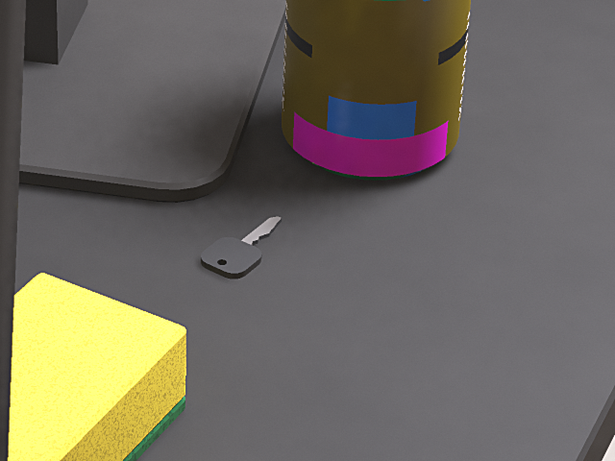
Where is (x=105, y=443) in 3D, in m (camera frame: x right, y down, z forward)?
(-0.072, 0.076, 0.866)

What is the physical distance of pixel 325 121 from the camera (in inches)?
40.60

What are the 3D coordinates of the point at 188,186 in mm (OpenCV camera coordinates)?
(-50, -18, 1025)

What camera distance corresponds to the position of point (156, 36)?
111.9cm

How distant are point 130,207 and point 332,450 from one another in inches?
6.84

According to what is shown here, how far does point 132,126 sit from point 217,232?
75 mm

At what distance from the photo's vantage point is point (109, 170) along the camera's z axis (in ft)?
3.38

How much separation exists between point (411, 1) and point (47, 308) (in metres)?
0.21

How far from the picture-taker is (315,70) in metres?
1.02

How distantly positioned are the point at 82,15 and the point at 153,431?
29.3cm

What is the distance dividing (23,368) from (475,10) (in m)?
0.38

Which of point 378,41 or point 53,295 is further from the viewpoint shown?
point 378,41

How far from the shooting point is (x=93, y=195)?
103.2cm

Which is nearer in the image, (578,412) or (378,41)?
(578,412)

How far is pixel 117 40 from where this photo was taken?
3.658 feet

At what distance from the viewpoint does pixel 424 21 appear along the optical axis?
3.281 feet

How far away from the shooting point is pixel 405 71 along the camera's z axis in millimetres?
1011

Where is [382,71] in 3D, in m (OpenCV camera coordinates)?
(0.031, -0.066, 1.009)

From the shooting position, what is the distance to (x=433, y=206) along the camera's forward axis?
1.03 meters

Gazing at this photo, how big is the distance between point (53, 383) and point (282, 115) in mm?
235

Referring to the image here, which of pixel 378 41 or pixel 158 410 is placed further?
pixel 378 41
